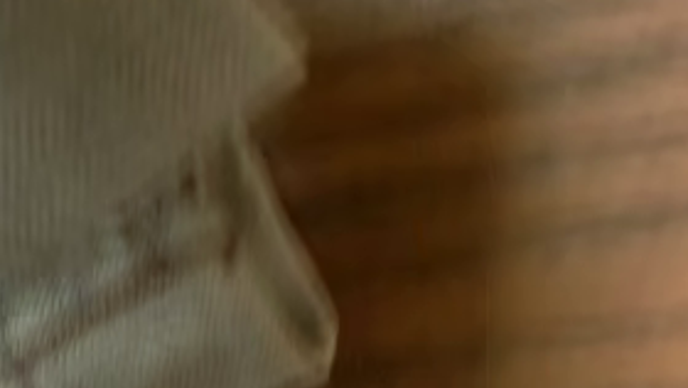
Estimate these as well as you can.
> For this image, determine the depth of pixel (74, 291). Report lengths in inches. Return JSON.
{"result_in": 3.4}
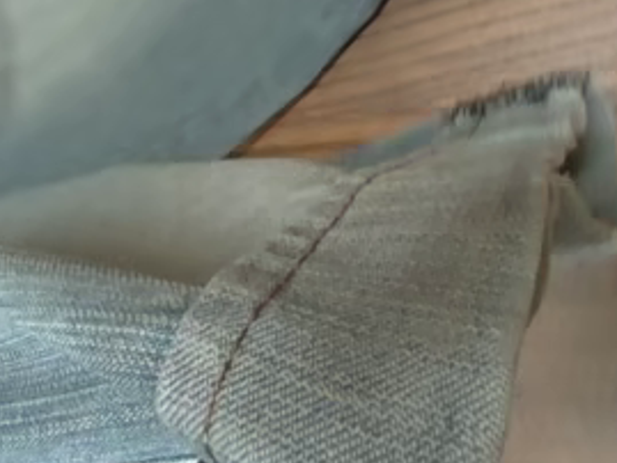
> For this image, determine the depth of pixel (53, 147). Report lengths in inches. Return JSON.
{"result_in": 15.9}
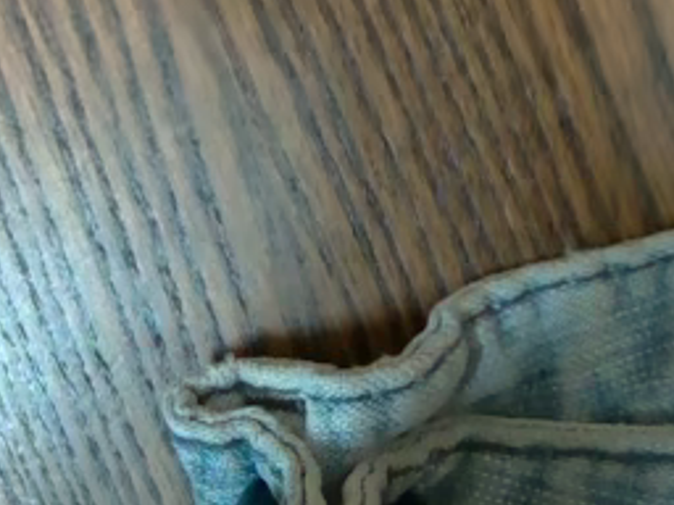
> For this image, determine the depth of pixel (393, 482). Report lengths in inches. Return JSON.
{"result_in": 3.7}
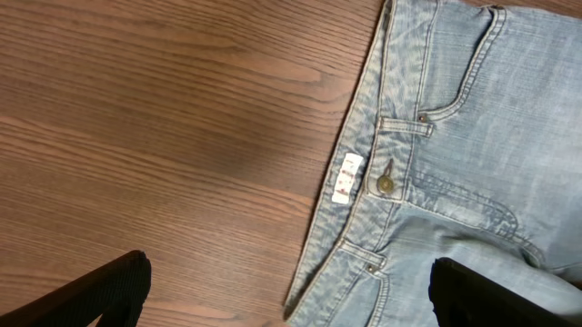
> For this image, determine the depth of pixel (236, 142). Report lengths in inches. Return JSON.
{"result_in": 11.4}
